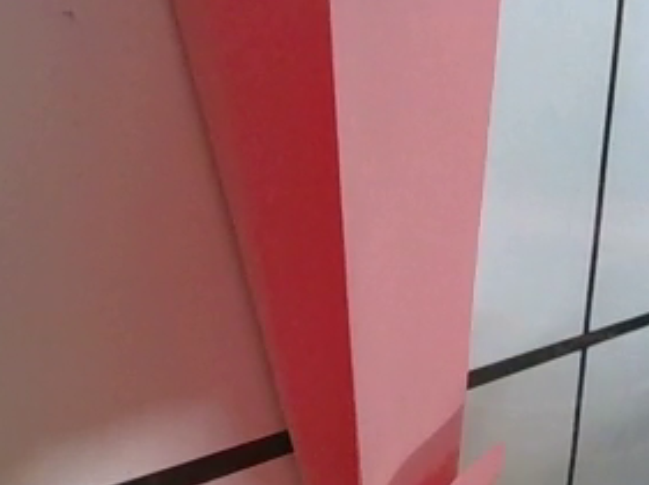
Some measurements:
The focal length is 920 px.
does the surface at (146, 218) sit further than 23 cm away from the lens nope
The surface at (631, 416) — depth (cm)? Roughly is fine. 26 cm
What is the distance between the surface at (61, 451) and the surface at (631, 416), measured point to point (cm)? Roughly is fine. 20 cm
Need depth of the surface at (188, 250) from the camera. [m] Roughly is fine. 0.12 m
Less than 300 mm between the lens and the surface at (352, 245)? yep
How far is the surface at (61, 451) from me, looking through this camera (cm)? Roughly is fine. 11 cm
